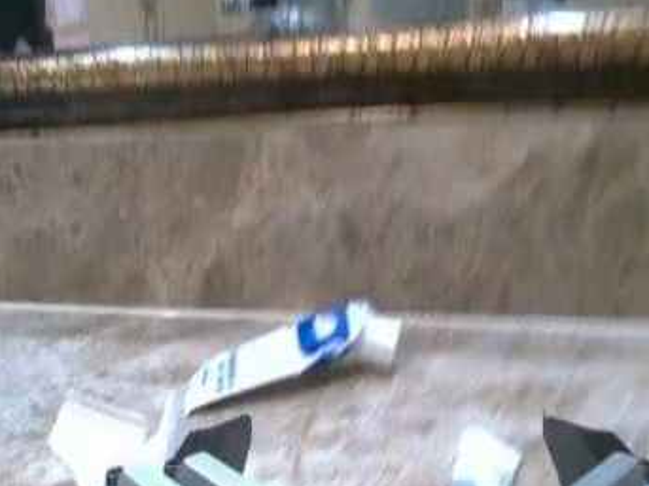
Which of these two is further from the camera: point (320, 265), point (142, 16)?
point (142, 16)
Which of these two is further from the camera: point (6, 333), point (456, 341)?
point (6, 333)
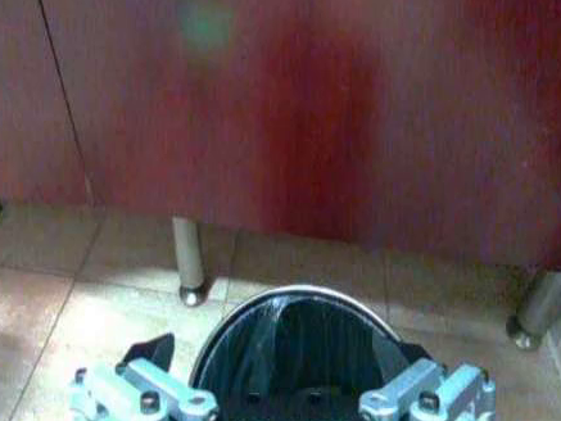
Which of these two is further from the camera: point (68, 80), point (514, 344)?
point (514, 344)
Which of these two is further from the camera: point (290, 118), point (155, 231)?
point (155, 231)
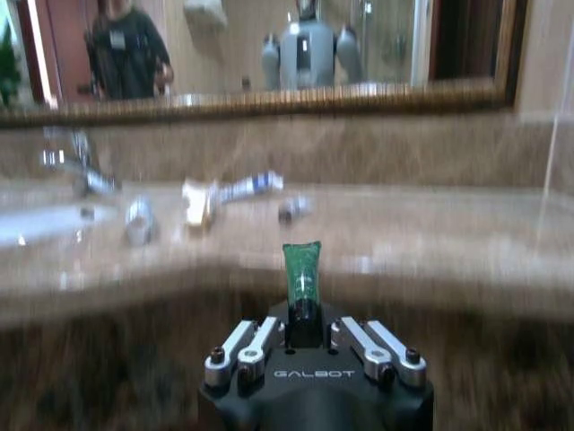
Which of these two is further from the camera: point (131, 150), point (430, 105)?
point (131, 150)
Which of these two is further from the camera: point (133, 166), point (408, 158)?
point (133, 166)
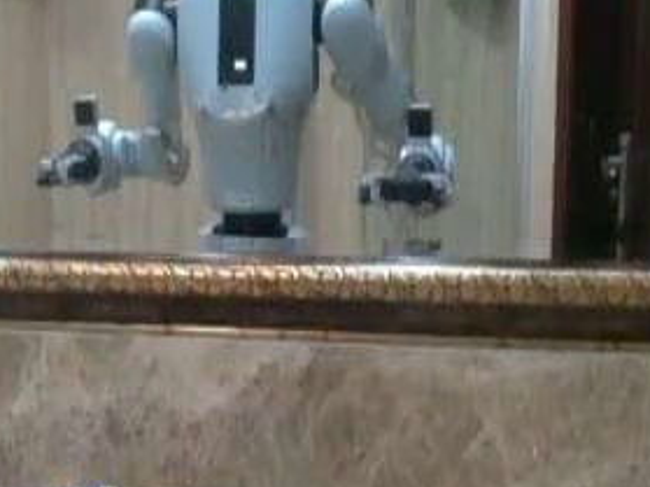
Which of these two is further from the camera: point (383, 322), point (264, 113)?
point (264, 113)
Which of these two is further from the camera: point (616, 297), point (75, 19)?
point (75, 19)
